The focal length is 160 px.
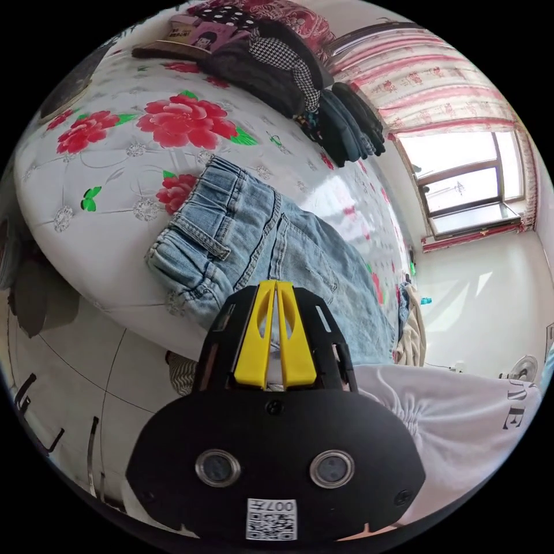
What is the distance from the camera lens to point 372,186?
1.09m

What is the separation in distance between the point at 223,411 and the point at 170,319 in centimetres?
16.4

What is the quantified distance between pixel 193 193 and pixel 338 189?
582 mm

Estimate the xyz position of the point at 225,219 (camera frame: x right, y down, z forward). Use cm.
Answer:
(-6.3, -7.4, 17.6)

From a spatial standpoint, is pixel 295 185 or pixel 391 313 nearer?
pixel 295 185

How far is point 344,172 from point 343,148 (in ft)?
0.47

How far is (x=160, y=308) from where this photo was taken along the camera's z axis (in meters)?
0.16

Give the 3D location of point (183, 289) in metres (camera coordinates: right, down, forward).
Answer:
(-0.085, 0.007, 0.130)

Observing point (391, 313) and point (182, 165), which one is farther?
point (391, 313)

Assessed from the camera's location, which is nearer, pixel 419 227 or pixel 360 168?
pixel 360 168

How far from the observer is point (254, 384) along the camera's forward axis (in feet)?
0.20

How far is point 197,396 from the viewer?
0.155 feet

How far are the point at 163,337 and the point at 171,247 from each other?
110 millimetres

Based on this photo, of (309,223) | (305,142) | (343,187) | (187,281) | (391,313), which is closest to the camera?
(187,281)

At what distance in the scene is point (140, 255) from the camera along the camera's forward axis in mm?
149

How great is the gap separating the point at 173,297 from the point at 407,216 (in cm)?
282.8

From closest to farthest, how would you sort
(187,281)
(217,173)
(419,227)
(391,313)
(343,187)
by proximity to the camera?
(187,281), (217,173), (343,187), (391,313), (419,227)

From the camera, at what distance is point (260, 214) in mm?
210

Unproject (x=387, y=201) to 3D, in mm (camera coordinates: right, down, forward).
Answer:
(1252, -926, 1492)

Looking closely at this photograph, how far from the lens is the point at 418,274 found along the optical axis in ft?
7.11

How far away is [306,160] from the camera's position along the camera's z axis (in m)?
0.44

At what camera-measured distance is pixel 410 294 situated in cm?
103.6

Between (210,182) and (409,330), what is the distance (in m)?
1.33
